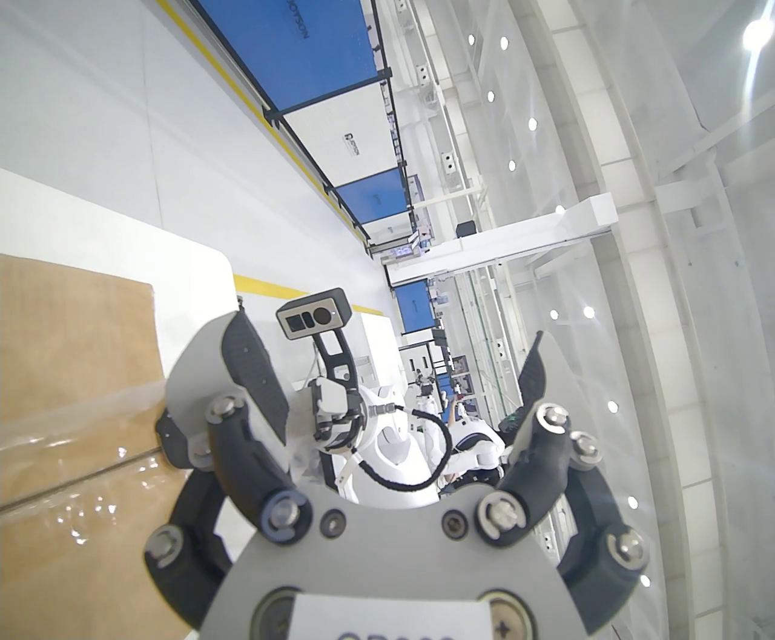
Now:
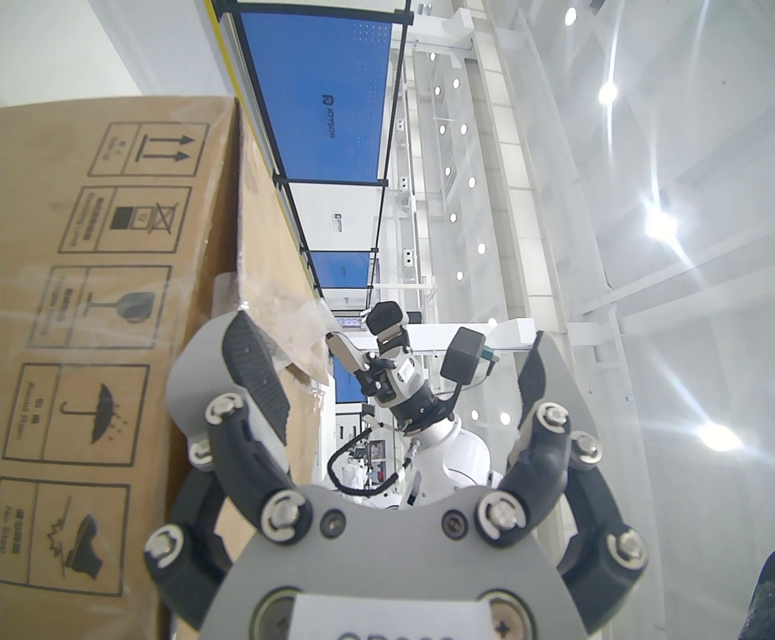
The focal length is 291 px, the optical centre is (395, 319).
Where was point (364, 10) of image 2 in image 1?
out of view
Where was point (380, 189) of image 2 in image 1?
[383, 85]
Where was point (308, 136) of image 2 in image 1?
[280, 47]
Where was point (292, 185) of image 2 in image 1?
[287, 117]
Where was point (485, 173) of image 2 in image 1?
[518, 24]
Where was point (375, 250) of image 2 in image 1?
[403, 163]
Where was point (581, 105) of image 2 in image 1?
out of view
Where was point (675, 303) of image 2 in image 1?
out of view
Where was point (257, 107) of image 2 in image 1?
[212, 36]
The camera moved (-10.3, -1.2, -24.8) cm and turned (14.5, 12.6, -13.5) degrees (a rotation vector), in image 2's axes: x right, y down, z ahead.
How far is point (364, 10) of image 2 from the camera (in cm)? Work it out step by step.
Match in image 1: out of view, so can't triangulate
Estimated depth ≈ 160.4 cm
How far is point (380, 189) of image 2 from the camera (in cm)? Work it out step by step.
Match in image 1: (383, 85)
Lens distortion: too large to triangulate
Estimated depth ≈ 305.9 cm
